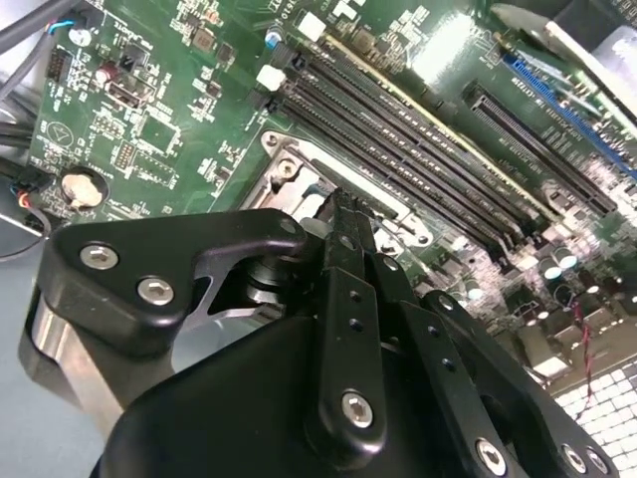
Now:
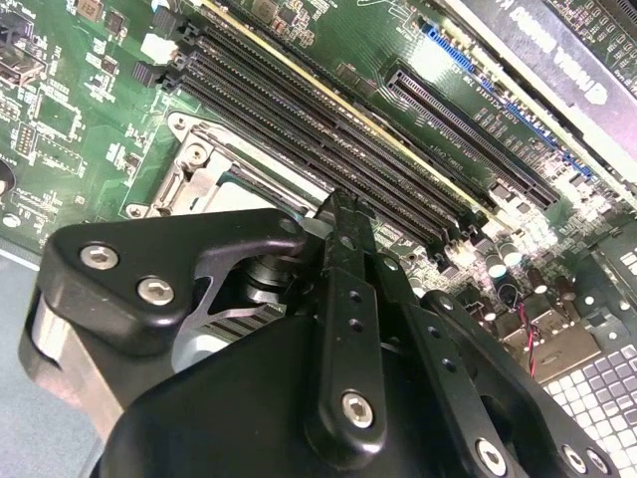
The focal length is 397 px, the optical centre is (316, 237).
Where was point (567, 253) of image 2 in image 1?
[617, 256]
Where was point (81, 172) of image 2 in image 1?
[172, 184]
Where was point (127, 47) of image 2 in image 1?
[232, 73]
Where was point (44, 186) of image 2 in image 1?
[135, 197]
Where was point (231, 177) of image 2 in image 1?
[316, 190]
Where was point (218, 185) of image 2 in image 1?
[303, 197]
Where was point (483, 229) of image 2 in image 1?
[544, 235]
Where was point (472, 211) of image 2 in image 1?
[532, 218]
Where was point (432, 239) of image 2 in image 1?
[493, 244]
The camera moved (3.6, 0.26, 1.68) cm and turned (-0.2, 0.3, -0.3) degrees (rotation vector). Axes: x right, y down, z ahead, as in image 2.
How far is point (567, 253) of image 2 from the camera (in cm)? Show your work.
In image 1: (617, 256)
Lens distortion: small
Corrected for the turn = (617, 256) rotated by (0.2, -0.3, 0.3) degrees = (614, 256)
Parallax in x = 614 - 567 = 47 px
Pixels from centre = 614 - 316 = 298 px
Depth = (focal length × move right - pixels from centre × move ahead) / parallax = (397 × 3.6 - 298 × 1.68) / 47 = (1429.2 - 500.64) / 47 = 928.56 / 47 = 19.8 cm
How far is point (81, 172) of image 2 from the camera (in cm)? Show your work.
In image 1: (172, 184)
Lens distortion: small
Corrected for the turn = (172, 184) rotated by (0.2, -0.3, 0.3) degrees = (170, 182)
Parallax in x = 170 - 81 = 89 px
Pixels from centre = 170 - 316 = -146 px
Depth = (focal length × move right - pixels from centre × move ahead) / parallax = (397 × 3.6 - (-146) × 1.68) / 89 = (1429.2 - (-245.28)) / 89 = 1674.48 / 89 = 18.8 cm
